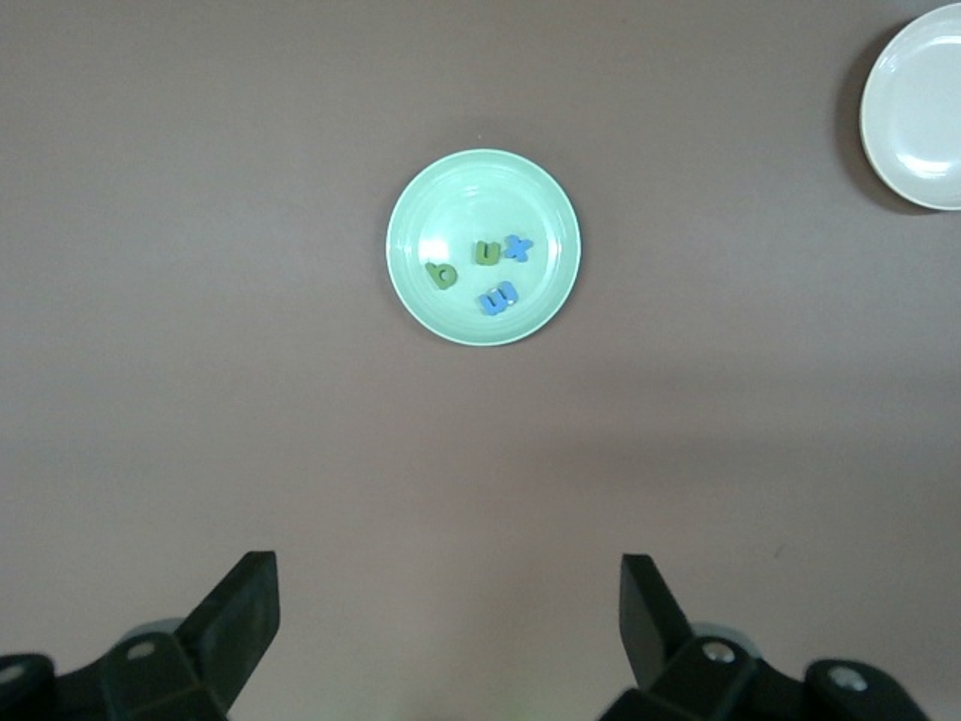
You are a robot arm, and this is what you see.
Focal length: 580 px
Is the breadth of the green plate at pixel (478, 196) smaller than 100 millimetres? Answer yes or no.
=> No
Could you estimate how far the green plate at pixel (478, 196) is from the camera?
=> 24.0 inches
